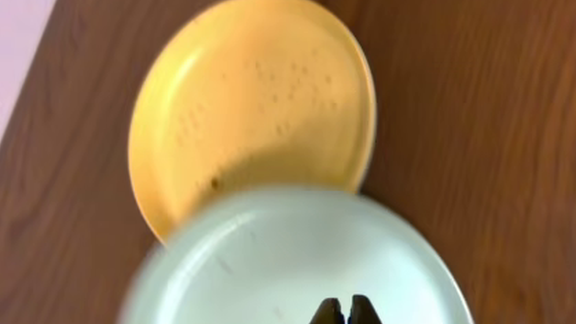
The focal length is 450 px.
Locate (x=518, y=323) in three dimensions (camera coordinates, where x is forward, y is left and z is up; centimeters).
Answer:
(21.2, -11.7, -8.2)

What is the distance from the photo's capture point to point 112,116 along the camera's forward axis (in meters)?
0.403

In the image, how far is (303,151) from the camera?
29.2 cm

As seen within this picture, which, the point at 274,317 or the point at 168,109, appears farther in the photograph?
the point at 168,109

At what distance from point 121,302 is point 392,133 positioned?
24.3cm

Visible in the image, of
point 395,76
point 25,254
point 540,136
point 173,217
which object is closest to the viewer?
point 540,136

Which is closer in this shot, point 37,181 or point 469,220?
point 469,220

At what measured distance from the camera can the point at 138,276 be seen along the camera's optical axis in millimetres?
350

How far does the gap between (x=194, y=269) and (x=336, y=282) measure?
81mm

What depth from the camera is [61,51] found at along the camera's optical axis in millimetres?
460

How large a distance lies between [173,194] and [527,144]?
239mm

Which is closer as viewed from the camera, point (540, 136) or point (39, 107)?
point (540, 136)

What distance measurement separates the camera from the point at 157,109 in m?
0.349

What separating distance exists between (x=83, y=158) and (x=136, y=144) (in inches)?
3.74

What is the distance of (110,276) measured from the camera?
36.5 cm

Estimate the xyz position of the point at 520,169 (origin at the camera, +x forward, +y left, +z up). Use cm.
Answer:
(22.6, -12.4, -0.4)

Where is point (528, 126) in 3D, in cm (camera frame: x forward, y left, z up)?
(22.8, -13.0, 1.9)

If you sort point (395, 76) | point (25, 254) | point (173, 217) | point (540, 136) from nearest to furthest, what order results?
point (540, 136), point (395, 76), point (173, 217), point (25, 254)

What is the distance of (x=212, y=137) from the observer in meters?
0.331

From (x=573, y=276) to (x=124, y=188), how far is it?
0.324 m

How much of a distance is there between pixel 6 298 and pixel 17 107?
0.186 m

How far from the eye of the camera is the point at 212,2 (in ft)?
1.213

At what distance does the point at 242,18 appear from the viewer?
325 mm
